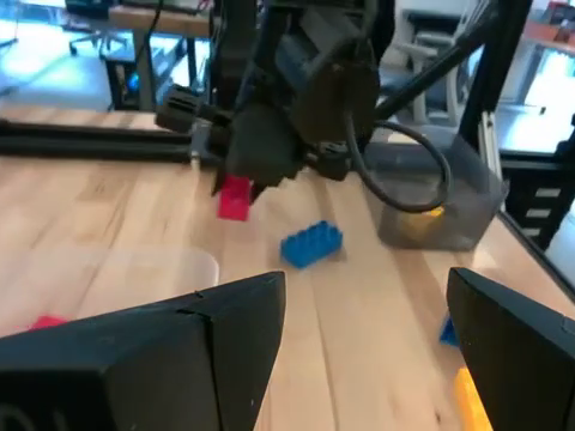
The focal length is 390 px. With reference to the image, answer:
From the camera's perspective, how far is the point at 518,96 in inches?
140.73

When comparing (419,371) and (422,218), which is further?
(422,218)

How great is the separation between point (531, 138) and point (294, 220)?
3.273m

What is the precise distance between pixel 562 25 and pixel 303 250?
3.937 m

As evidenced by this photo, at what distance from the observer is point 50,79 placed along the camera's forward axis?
3154 millimetres

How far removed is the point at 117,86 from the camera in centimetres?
233.0

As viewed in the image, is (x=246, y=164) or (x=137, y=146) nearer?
(x=246, y=164)

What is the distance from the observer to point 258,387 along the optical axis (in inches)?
3.34

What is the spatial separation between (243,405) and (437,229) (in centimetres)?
39.0

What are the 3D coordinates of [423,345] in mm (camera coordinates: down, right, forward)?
(114, 119, 326)

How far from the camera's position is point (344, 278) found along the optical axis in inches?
15.46

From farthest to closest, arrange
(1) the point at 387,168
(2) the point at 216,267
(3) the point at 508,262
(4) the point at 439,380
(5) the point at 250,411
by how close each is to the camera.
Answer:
(1) the point at 387,168 → (3) the point at 508,262 → (2) the point at 216,267 → (4) the point at 439,380 → (5) the point at 250,411

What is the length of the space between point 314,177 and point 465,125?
24.9 centimetres

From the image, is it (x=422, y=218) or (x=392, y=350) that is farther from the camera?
(x=422, y=218)

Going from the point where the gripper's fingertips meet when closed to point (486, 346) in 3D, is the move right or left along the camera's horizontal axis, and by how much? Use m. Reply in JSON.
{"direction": "right", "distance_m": 0.021}

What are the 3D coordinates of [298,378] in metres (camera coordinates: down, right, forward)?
(0.125, 0.009, 0.295)

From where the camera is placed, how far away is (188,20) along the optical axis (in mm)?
1605

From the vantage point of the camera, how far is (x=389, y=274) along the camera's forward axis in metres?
0.402

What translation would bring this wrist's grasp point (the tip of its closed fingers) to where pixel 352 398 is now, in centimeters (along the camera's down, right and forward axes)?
(11.6, 2.7, 17.5)

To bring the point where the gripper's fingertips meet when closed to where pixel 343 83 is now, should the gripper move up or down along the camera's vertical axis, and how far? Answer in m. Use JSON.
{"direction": "up", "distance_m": 0.108}

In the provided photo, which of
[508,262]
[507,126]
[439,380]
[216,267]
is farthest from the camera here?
[507,126]

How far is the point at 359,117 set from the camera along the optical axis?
0.277m

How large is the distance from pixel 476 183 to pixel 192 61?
2718mm

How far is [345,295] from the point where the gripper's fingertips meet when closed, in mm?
274

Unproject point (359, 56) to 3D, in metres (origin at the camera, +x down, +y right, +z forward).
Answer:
(-0.103, 0.047, 0.248)

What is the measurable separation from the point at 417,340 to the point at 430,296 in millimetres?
63

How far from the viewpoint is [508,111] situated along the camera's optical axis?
3.519 m
